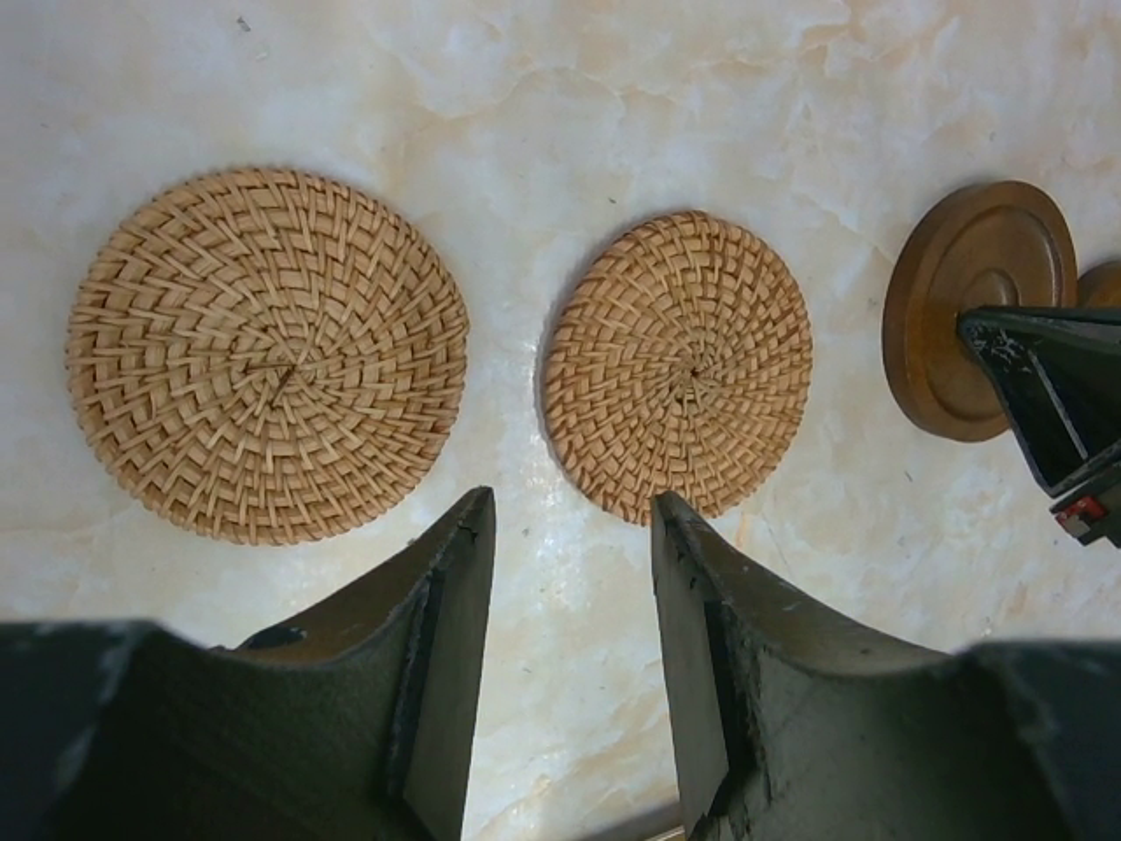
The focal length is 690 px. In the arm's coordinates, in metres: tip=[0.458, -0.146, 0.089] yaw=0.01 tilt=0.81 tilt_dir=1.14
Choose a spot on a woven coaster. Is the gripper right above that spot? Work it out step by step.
Woven coaster: at (267, 349)
Where the gripper would land: (483, 452)
Gap right in the picture ≈ -0.060 m
Gap up in the picture ≈ 0.034 m
Picture right, in the arm's axes = (cos(yaw), sin(yaw)) = (cos(0.01), sin(0.01)) = (1.000, 0.010)
Picture up, in the arm's axes = (-sin(yaw), cos(yaw)) = (-0.010, 1.000)
Move = gap right × picture right + gap up × picture up = -0.060 × (1.000, 0.010) + 0.034 × (-0.010, 1.000) = (-0.060, 0.033) m
New position = tip + move = (0.458, -0.146) + (-0.060, 0.033) = (0.398, -0.113) m
Length of the move = √((-0.060)² + 0.033²) = 0.068 m
Lined up (within 0.02 m)? 0.068 ≥ 0.02, so no
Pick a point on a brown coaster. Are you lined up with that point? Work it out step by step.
Brown coaster: at (994, 244)
Where the gripper would land: (483, 452)
Gap right in the picture ≈ 0.217 m
Gap up in the picture ≈ 0.070 m
Picture right, in the arm's axes = (cos(yaw), sin(yaw)) = (cos(0.01), sin(0.01)) = (1.000, 0.010)
Picture up, in the arm's axes = (-sin(yaw), cos(yaw)) = (-0.010, 1.000)
Move = gap right × picture right + gap up × picture up = 0.217 × (1.000, 0.010) + 0.070 × (-0.010, 1.000) = (0.216, 0.072) m
New position = tip + move = (0.458, -0.146) + (0.216, 0.072) = (0.674, -0.074) m
Length of the move = √(0.216² + 0.072²) = 0.228 m
Lined up (within 0.02 m)? 0.228 ≥ 0.02, so no
